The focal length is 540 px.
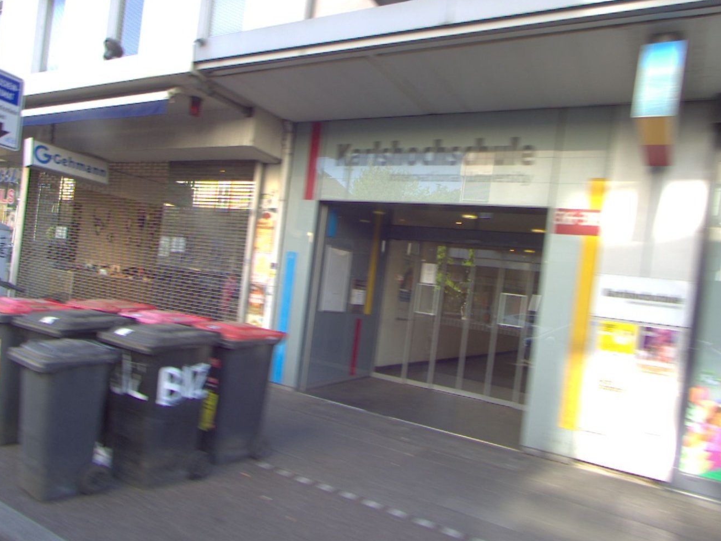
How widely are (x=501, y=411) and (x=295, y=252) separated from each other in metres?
3.46

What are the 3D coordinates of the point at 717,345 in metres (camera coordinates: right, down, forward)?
(3.13, 0.64, 4.91)

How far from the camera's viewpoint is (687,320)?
16.5ft

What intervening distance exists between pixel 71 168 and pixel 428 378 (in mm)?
6691

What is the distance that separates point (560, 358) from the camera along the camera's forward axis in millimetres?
5479

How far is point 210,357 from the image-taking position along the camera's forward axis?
3889 millimetres

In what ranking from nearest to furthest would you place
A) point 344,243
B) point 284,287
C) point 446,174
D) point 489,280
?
point 446,174
point 284,287
point 344,243
point 489,280

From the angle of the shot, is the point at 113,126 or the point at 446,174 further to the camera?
the point at 113,126

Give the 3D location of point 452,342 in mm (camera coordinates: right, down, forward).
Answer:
(2124, 1614, 12691)

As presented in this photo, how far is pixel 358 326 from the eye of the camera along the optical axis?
826cm

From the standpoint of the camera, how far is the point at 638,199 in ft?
17.3

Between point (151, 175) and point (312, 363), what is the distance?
17.8 ft

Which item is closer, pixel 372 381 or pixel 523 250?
pixel 523 250

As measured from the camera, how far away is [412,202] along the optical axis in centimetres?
637

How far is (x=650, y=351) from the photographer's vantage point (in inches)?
202

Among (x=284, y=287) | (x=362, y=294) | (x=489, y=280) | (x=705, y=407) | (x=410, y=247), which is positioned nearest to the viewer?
(x=705, y=407)

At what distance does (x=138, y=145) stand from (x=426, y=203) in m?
4.41

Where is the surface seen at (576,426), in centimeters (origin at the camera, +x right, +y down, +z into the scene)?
(210, 147, 535)

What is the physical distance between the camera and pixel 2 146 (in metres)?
5.52

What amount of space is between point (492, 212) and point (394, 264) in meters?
3.49

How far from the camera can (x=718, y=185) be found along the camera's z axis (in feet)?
16.3

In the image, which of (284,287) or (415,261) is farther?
(415,261)

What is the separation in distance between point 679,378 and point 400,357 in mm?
5688
